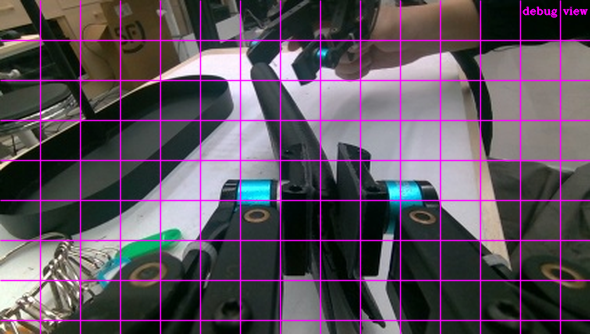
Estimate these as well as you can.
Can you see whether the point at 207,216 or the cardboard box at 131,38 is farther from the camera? cardboard box at 131,38
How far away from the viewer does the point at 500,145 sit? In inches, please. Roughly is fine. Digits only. 51
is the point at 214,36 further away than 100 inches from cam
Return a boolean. false
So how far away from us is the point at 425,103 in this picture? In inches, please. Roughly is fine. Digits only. 14
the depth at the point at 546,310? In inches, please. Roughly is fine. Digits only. 2
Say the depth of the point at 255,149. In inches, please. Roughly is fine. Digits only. 13
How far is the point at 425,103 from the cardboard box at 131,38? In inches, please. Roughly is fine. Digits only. 100
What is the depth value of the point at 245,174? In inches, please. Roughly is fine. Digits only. 11
